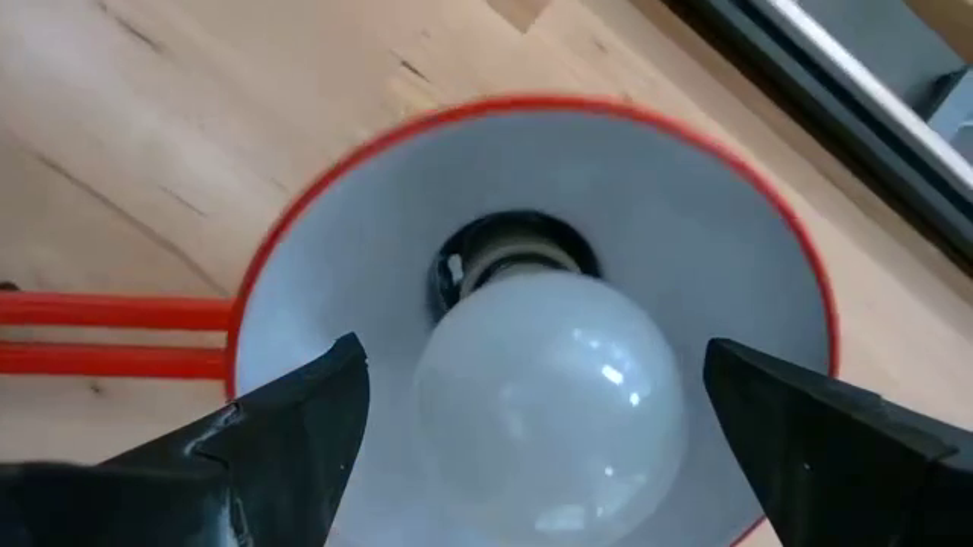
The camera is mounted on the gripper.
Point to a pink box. Not in view
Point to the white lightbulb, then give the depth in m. (549, 398), 0.10 m
